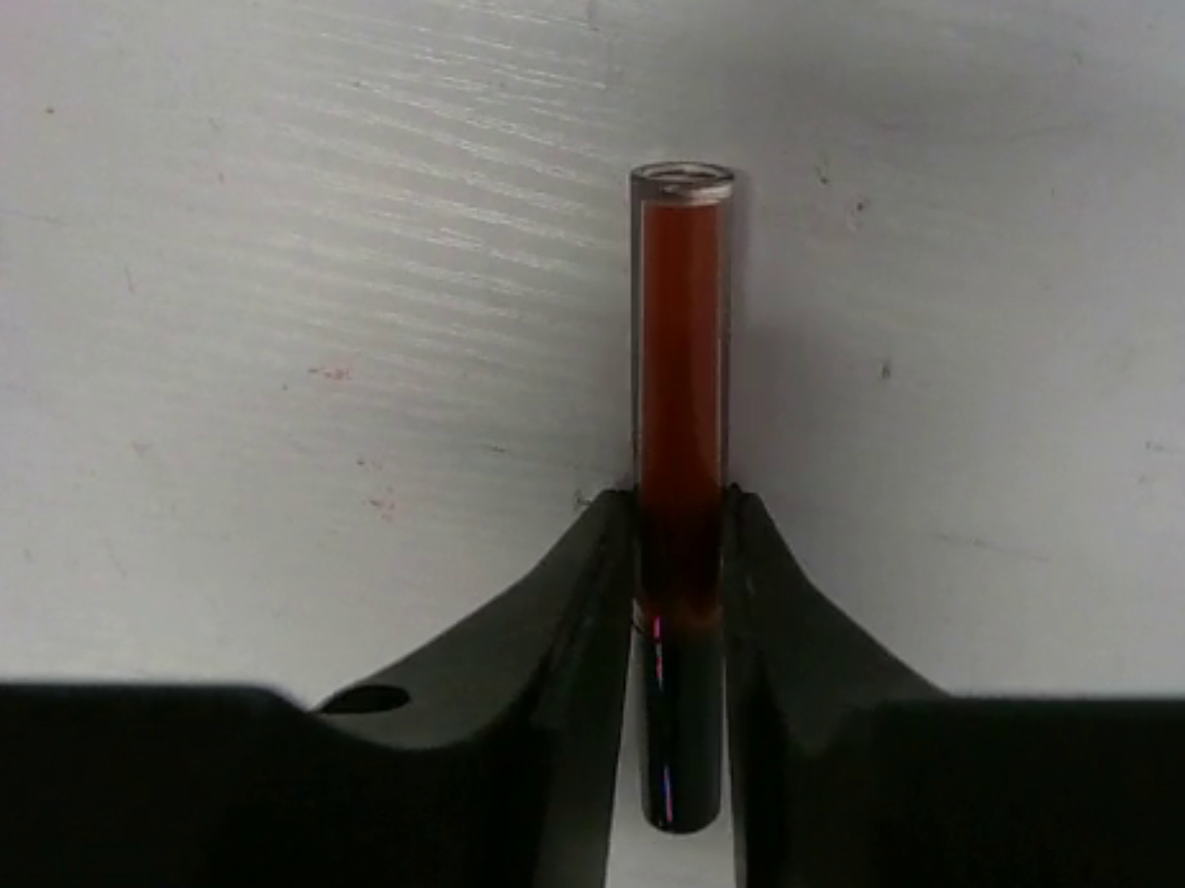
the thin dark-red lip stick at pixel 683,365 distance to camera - 130 millimetres.
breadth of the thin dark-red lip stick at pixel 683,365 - 11 millimetres.
